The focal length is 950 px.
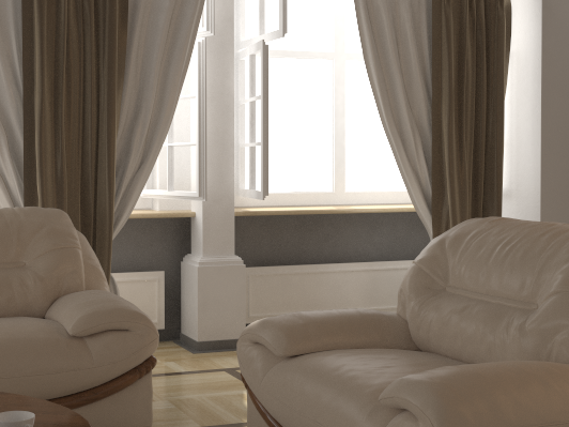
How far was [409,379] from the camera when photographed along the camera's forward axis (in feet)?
8.23

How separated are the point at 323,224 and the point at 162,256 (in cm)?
112

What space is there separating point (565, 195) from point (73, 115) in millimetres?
3010

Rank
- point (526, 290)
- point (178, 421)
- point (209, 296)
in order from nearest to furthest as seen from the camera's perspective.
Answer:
point (526, 290) → point (178, 421) → point (209, 296)

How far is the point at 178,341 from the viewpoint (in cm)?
575

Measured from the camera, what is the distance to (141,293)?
18.5 ft

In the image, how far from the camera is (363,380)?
2802 mm

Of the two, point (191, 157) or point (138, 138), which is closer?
point (138, 138)

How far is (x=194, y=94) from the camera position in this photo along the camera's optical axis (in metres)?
5.33

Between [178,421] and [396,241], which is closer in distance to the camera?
[178,421]

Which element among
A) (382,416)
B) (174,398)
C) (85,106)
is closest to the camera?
(382,416)

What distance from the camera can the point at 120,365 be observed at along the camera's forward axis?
352 centimetres

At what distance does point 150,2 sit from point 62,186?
1.10 m

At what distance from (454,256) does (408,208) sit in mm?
2880

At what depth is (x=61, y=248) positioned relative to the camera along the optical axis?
4.02m

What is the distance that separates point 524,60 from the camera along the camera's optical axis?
5.92 metres

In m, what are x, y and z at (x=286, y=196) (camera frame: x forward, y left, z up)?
(6.24, -0.01, 0.11)

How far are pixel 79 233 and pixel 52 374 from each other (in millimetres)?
1044

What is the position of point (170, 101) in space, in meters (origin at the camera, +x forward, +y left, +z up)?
(5.01, 0.61, 0.60)

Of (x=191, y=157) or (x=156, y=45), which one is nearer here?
(x=156, y=45)

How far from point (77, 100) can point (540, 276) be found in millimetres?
2685

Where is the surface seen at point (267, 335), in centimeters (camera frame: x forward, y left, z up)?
(326, 6, -42)

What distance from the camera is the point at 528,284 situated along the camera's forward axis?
297 centimetres
